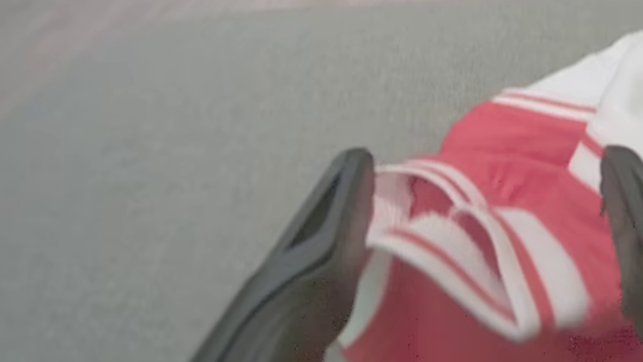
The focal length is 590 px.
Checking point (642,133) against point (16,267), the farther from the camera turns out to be point (16,267).
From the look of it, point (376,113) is 27.2 cm from the camera.
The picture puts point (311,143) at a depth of 26.8 cm.
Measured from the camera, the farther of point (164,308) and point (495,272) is point (164,308).
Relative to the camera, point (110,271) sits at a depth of 24.7 cm.
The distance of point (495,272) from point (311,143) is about 14.6 cm.
